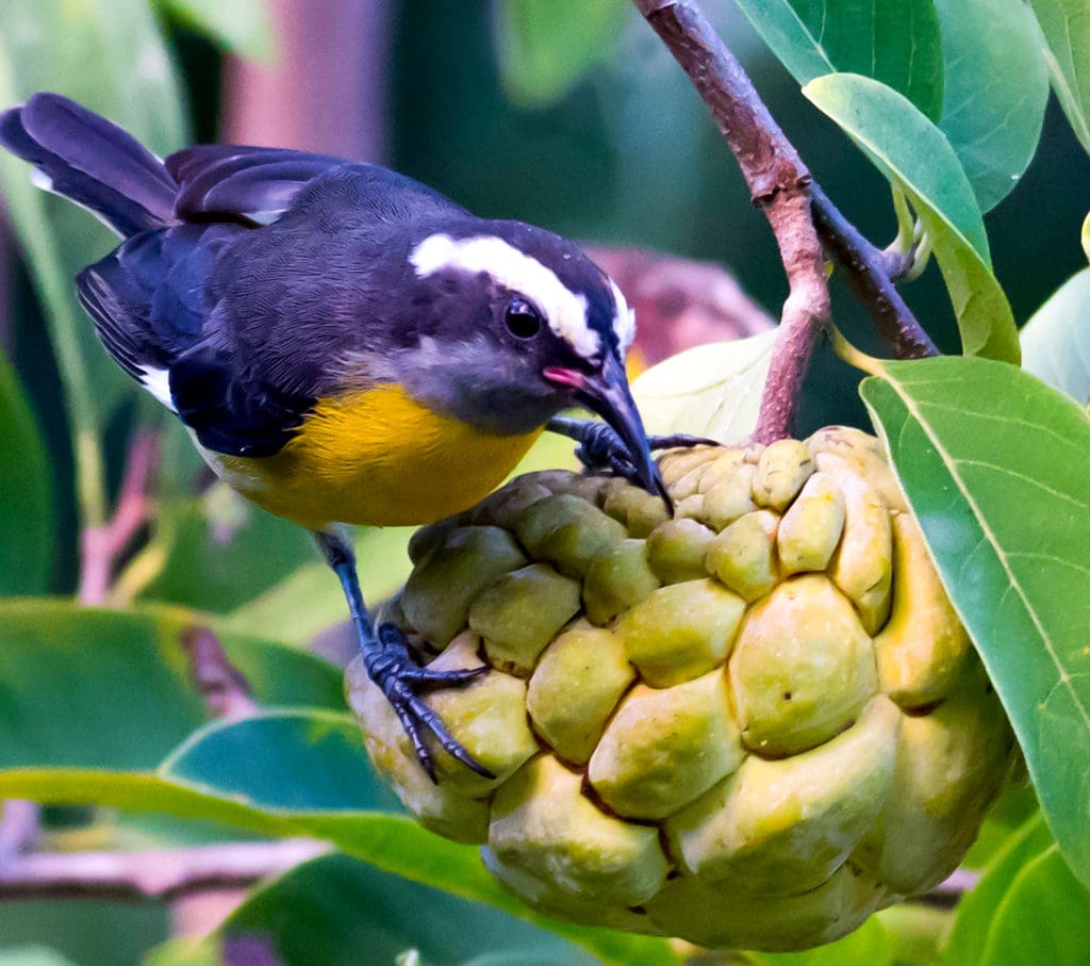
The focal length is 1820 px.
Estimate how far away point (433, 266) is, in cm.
28.9
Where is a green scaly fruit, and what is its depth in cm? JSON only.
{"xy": [702, 694], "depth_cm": 21.5}
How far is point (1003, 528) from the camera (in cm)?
21.7
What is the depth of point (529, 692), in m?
0.223
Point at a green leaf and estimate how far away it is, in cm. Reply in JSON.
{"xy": [928, 198], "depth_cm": 22.5}
